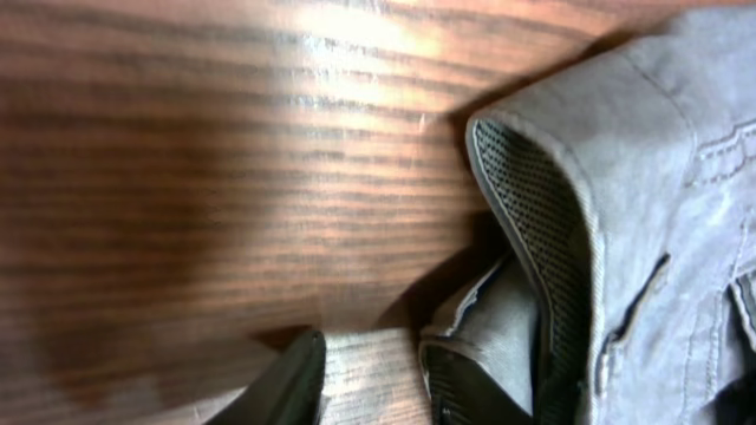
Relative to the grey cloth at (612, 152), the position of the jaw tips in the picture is lower.
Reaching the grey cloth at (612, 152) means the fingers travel 63 mm to the right, 42 mm up and 28 mm forward.
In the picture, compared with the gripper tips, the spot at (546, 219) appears higher.
